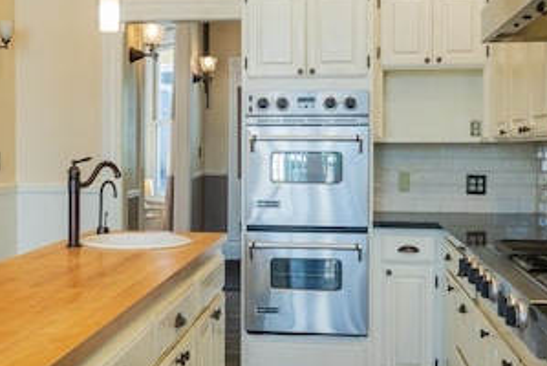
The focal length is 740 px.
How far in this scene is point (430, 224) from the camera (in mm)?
3901

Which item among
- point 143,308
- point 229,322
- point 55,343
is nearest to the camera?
point 55,343

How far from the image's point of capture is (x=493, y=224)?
12.9 ft

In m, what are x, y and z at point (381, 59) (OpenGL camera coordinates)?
(0.58, 0.67, -4.06)

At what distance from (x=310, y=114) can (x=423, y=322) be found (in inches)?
48.2

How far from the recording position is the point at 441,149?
4372 mm

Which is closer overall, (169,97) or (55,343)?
(55,343)

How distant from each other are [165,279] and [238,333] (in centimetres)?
309

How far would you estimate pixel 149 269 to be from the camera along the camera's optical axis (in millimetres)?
2240

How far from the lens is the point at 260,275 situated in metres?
3.98

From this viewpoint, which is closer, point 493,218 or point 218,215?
point 493,218

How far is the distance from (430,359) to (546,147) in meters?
1.31

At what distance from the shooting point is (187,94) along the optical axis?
6.80 m

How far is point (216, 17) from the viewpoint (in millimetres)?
4439

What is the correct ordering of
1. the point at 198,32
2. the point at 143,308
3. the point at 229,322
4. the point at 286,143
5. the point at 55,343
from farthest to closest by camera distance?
the point at 198,32
the point at 229,322
the point at 286,143
the point at 143,308
the point at 55,343

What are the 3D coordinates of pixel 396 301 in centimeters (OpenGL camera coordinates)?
(63, -61, -393)

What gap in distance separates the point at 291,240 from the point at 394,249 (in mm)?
531

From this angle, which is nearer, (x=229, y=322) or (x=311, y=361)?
(x=311, y=361)

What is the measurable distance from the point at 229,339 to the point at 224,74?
11.9 feet

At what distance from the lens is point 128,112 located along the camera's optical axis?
4.99m

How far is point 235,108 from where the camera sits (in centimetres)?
765

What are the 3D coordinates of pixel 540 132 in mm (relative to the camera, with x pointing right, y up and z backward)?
(1115, 215, -3195)

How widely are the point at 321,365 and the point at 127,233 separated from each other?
57.7 inches
